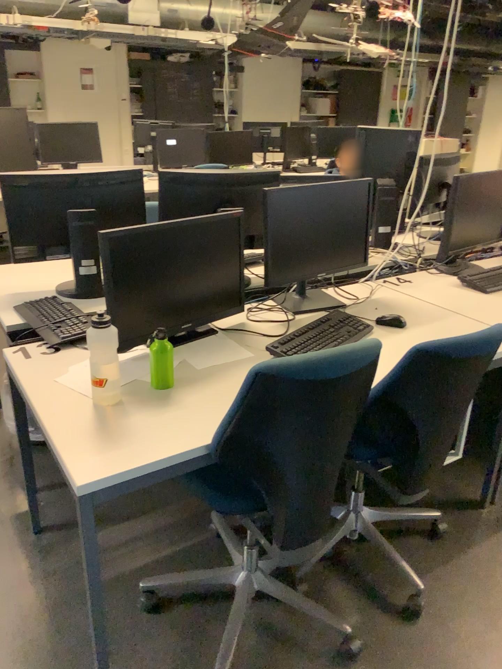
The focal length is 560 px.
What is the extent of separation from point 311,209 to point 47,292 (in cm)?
117

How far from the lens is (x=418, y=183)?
2.41 metres

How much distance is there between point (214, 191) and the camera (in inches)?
92.6

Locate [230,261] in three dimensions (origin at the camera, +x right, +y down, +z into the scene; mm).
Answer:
(-71, -236, 1986)

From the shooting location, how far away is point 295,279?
2156mm

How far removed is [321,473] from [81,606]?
0.94 meters

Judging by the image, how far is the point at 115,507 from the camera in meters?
2.16

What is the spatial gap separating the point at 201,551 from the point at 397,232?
1.57 m

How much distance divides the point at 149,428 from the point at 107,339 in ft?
0.84

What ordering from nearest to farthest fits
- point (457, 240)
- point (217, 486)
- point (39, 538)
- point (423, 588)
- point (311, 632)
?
point (217, 486), point (311, 632), point (423, 588), point (39, 538), point (457, 240)

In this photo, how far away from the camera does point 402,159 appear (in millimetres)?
2854

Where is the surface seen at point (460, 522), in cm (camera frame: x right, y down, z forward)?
(81, 76, 215)

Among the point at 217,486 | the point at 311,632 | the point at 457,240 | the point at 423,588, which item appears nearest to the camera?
the point at 217,486

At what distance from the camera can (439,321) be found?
2080mm

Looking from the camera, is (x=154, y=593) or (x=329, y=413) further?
(x=154, y=593)

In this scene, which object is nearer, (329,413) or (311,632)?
(329,413)

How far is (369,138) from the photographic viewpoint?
120 inches

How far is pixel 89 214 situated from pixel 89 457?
125cm

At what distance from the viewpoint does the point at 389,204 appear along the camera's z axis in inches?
116

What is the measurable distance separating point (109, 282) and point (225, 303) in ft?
1.62

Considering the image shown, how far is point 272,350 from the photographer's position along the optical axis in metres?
1.61

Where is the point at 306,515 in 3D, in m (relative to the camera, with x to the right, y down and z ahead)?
(0.14, 0.46, 1.37)

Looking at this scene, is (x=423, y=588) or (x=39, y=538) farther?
(x=39, y=538)
